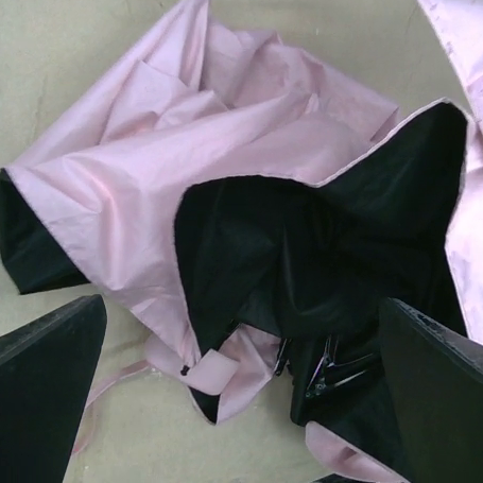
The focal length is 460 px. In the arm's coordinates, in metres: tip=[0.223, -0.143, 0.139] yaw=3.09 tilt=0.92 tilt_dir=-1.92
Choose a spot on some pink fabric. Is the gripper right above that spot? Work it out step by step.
Pink fabric: pixel (214, 119)
Spot straight below the gripper: (198, 288)
Offset right in the image ≈ 0.005 m
Offset up in the image ≈ 0.074 m
Image right, in the arm's axes = (cos(yaw), sin(yaw)) = (cos(3.09), sin(3.09)) = (-0.999, 0.052)
Image up, in the arm's axes = (-sin(yaw), cos(yaw)) = (-0.052, -0.999)
Move = offset right × image right + offset up × image up = 0.005 × (-0.999, 0.052) + 0.074 × (-0.052, -0.999) = (-0.009, -0.074) m
New position = tip + move = (0.223, -0.143) + (-0.009, -0.074) = (0.214, -0.217) m
Length of the move = √((-0.009)² + (-0.074)²) = 0.075 m
Lined up (within 0.02 m)? 0.075 ≥ 0.02, so no
